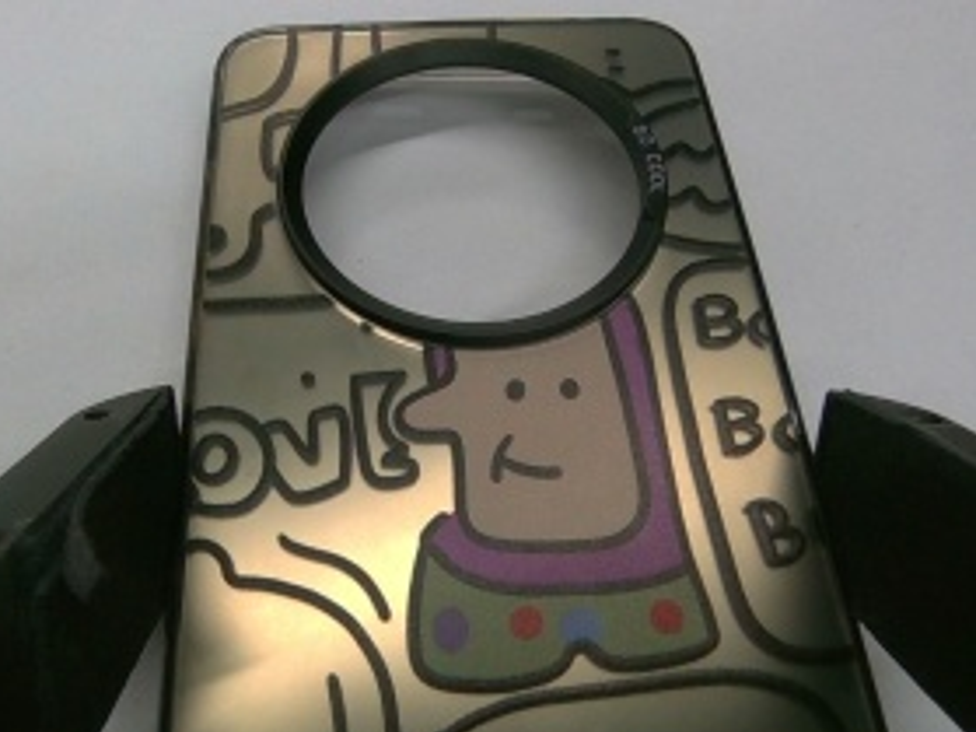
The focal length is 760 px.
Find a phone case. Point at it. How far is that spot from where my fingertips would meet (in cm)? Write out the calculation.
Where the fingertips would meet: at (483, 434), depth ≈ 11.2 cm
Phone case: at (515, 642), depth ≈ 7.7 cm
Forward = object depth − fingertip depth = 7.7 − 11.2 = -3.5 cm
Right of the fingertips ≈ 0.0 cm
Down from the fingertips ≈ 2.1 cm
Straight-line distance = √(forward² + right² + down²) = √((-3.5)² + 0.0² + 2.1²) = 4.1 cm
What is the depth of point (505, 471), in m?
0.084
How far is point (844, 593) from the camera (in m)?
0.080
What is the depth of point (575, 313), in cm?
9.1
